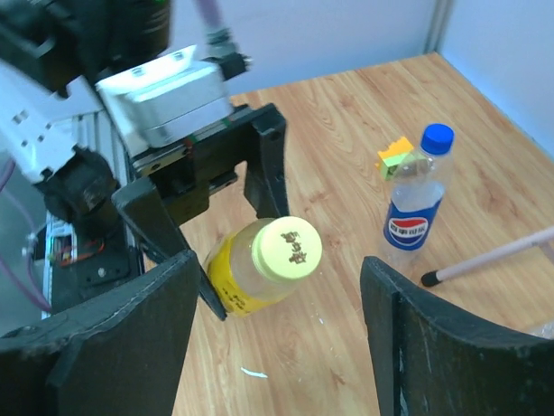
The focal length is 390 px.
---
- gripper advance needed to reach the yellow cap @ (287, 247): 0.02 metres
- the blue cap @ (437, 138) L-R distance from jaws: Right: 0.15 metres
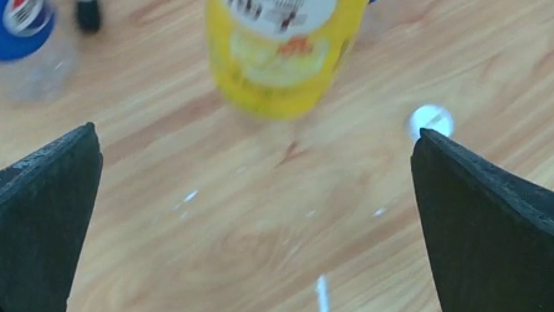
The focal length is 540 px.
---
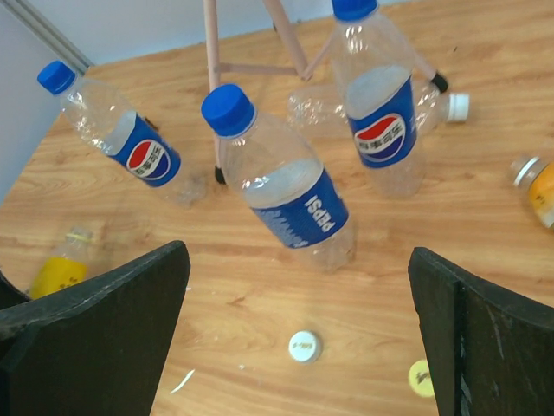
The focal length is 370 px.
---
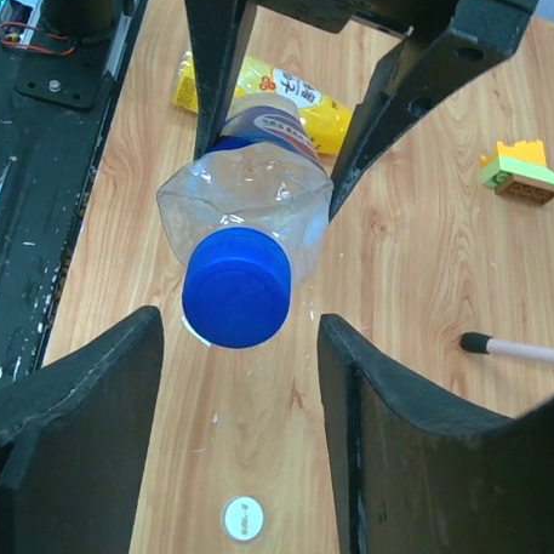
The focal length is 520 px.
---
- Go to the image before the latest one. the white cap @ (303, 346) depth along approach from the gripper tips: 0.04 metres
